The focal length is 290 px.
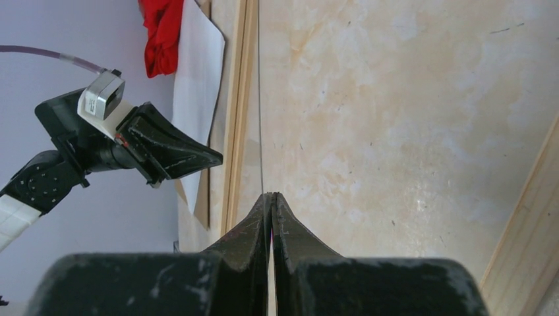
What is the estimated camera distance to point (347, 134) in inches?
8.48

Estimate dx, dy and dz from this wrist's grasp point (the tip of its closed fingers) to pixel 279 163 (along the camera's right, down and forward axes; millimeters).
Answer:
(4, -17, 154)

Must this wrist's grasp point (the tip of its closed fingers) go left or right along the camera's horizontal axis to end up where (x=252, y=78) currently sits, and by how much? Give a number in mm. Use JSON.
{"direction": "left", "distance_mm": 30}

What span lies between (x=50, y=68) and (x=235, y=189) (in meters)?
0.590

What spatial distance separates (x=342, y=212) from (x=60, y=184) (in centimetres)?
37.7

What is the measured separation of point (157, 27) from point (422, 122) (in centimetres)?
66.0

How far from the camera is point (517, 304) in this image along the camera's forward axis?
12.8cm

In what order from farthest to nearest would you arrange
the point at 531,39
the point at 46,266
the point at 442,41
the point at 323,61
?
the point at 46,266 → the point at 323,61 → the point at 442,41 → the point at 531,39

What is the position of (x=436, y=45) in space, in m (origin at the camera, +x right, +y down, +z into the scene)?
(0.085, -0.062, 0.154)

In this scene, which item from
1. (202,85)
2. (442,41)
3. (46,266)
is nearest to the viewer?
(442,41)

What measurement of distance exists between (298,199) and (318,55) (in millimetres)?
132

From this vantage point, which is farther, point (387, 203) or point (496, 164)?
point (387, 203)

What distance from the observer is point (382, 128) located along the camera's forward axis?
0.187 meters

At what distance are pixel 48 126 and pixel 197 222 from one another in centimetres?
32.9

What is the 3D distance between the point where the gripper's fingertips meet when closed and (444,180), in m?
0.094

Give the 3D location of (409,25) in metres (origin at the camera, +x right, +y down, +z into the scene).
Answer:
(0.077, -0.080, 0.167)

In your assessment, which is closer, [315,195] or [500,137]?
[500,137]

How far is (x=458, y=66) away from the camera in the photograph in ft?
0.476

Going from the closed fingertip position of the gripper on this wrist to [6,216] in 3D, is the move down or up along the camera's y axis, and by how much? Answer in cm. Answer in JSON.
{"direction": "down", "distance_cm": 5.2}

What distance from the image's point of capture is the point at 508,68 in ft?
0.416

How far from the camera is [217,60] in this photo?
44.9 cm

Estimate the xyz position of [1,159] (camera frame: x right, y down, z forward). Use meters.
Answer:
(-0.627, -0.001, 0.636)

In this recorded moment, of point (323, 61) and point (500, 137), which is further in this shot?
point (323, 61)

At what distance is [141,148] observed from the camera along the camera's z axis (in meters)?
0.364

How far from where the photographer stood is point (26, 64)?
0.633 m

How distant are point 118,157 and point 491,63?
0.403 m

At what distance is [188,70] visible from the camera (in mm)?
597
